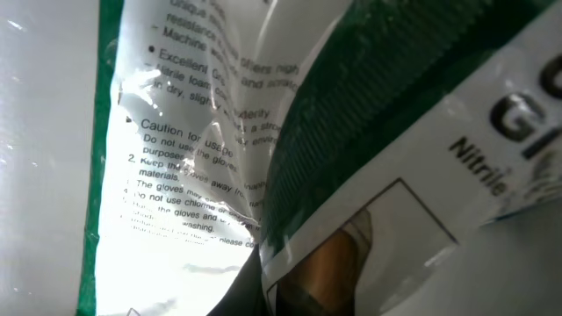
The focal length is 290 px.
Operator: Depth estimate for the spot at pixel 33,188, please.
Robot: 9.4 cm.
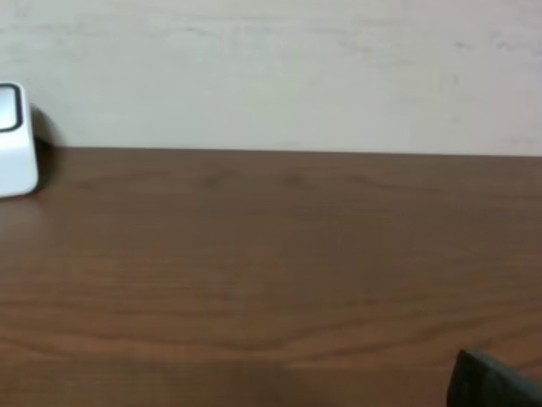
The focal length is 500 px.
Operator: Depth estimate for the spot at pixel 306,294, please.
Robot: 37.9 cm.
